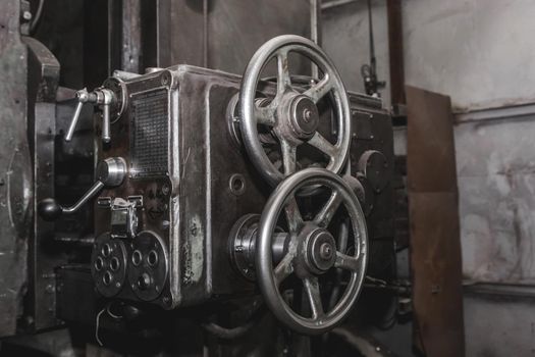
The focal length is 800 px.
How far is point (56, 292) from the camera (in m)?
1.547
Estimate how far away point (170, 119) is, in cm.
122.1
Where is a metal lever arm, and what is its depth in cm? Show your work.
Position in the image: (105, 179)
Endpoints: (41, 216), (125, 163)
Size in pixels = sqrt((125 - 41)^2 + (216 - 163)^2) = 99 px
True size ≈ 16.1 cm
Depth = focal length * true size / size in pixels = 800 * 16.1 / 99 = 130.1 cm
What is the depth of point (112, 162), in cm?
129.7
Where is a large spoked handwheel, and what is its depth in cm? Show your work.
Position in the image: (311, 250)
Endpoints: (307, 334), (313, 168)
Size in pixels = sqrt((313 - 307)^2 + (334 - 168)^2) = 166 px
True size ≈ 25.5 cm
Depth = focal length * true size / size in pixels = 800 * 25.5 / 166 = 122.9 cm
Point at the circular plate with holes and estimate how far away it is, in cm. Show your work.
Position in the image: (148, 266)
Endpoints: (147, 300), (148, 231)
Size in pixels = sqrt((148 - 147)^2 + (300 - 231)^2) = 69 px
True size ≈ 10.6 cm
Depth = focal length * true size / size in pixels = 800 * 10.6 / 69 = 122.9 cm
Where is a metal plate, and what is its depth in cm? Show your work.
Position in the image: (149, 133)
Endpoints: (148, 176), (151, 90)
Size in pixels = sqrt((151 - 148)^2 + (176 - 90)^2) = 86 px
True size ≈ 13.6 cm
Depth = focal length * true size / size in pixels = 800 * 13.6 / 86 = 126.5 cm
